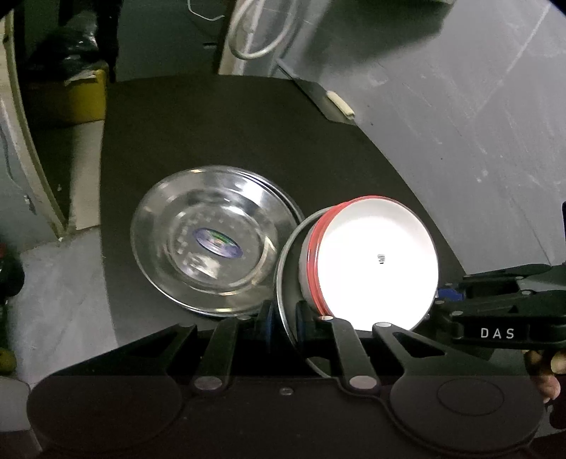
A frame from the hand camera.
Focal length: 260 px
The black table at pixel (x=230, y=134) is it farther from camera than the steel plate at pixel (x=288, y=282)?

Yep

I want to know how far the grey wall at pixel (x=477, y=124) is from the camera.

0.302 m

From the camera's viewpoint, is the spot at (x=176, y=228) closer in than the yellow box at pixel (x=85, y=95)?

Yep

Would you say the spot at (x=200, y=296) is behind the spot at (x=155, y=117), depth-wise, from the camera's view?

Nope

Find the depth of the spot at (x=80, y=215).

0.942 m

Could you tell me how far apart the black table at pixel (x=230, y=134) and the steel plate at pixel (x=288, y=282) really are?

0.291 m

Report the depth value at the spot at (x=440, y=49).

0.297 m

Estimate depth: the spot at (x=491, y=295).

0.159 m

